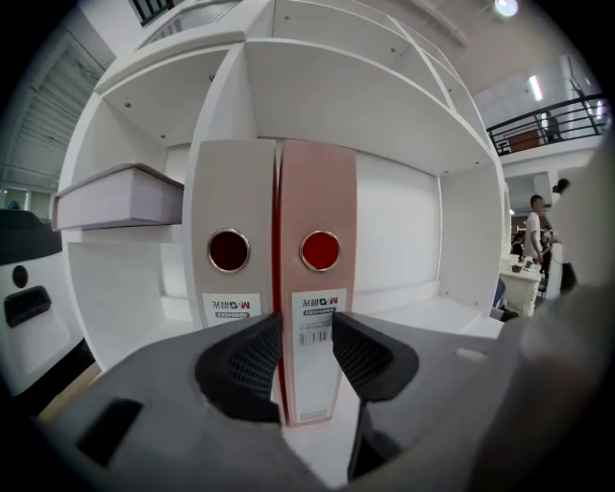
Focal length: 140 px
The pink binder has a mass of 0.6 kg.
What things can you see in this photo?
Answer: Shelving unit, two binders, a flat box, gripper jaws, people in the background, railing, ceiling lights
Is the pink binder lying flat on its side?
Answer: No, the pink binder is standing upright.
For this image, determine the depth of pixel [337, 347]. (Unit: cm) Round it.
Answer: approx. 10 centimetres
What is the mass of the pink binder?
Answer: 0.6 kg
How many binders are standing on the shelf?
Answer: There are two binders standing on the shelf.
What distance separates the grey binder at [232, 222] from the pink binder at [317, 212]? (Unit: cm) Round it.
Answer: approx. 6 centimetres
